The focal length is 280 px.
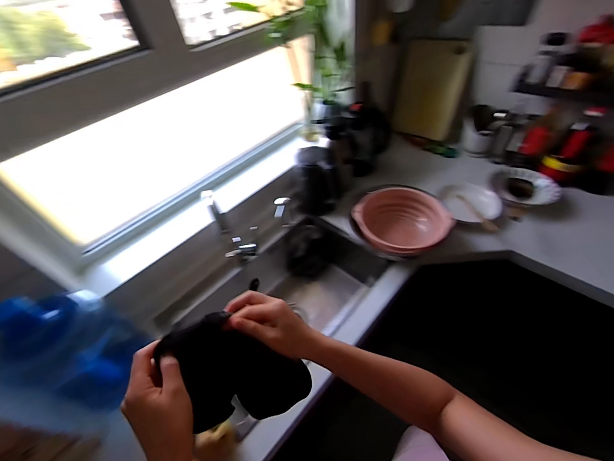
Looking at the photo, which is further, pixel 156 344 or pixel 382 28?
pixel 382 28

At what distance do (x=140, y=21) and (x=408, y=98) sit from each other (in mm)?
1142

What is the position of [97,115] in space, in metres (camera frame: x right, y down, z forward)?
(-0.660, -0.360, 0.878)

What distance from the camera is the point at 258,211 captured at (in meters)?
1.020

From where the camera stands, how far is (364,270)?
102.8 centimetres

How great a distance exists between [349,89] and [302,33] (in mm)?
319

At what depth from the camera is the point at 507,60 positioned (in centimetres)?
97.4

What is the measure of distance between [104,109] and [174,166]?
25.8 cm

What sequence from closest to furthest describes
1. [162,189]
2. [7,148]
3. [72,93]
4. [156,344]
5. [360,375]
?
1. [156,344]
2. [360,375]
3. [7,148]
4. [72,93]
5. [162,189]

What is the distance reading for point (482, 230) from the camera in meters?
0.887

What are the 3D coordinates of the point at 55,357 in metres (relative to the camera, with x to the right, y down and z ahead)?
(-0.484, 0.245, 0.537)

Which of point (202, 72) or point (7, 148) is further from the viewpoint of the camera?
point (202, 72)

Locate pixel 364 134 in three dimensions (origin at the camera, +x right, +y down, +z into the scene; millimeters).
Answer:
(227, -381, 1106)

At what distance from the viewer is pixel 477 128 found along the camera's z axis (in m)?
1.151

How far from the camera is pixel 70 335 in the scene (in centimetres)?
55.8

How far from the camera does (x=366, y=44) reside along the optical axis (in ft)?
3.807

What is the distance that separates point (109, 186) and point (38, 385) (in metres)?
0.573

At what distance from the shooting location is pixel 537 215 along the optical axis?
874mm

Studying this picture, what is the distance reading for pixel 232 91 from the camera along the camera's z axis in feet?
3.356

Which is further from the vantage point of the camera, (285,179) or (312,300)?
(312,300)

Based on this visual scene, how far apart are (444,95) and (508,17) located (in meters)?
0.308

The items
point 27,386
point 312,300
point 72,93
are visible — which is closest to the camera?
point 27,386

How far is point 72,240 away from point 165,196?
1.026 feet
